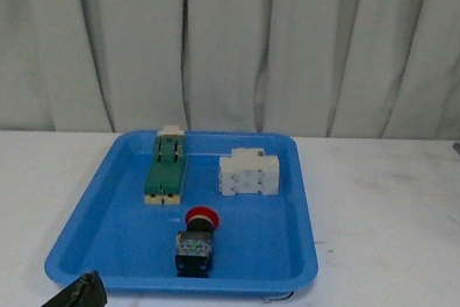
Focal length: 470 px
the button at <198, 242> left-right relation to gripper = Left
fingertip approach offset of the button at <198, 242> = 301 mm
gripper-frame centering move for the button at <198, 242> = 54 mm to the left; 223 mm down
